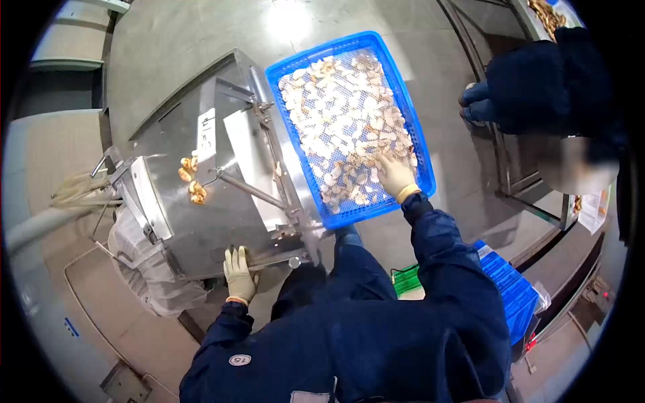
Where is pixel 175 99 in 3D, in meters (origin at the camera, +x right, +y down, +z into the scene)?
(-0.419, -0.282, 0.458)

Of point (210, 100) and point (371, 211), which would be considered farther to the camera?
point (371, 211)

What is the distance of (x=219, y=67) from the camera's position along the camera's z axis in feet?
1.40

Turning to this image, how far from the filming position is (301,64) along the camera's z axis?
1.995 ft

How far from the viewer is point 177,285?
32.88 inches

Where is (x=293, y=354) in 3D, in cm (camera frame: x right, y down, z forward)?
(-2.9, 19.5, 19.6)

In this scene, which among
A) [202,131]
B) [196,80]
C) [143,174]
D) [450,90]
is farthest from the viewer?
[450,90]

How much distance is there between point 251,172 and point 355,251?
47.4cm

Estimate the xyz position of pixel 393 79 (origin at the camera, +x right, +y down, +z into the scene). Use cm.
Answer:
(24.8, -36.9, 55.9)

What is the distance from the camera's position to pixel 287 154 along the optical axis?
542mm

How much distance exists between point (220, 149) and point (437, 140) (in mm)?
1222

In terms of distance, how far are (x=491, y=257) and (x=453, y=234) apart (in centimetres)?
108.3

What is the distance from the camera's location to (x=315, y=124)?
67.8 centimetres

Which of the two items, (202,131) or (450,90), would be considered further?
(450,90)

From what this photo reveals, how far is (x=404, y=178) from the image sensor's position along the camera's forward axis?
49.1 centimetres

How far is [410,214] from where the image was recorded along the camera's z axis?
44.1 cm

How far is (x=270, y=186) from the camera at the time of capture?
0.49 m

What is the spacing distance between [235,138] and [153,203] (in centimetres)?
41.3

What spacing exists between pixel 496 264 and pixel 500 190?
1.890 feet

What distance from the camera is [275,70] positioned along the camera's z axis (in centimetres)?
59.8

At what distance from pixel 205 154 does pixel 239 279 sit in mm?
431

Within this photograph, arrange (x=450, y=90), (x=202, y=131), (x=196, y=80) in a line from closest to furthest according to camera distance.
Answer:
(x=202, y=131), (x=196, y=80), (x=450, y=90)
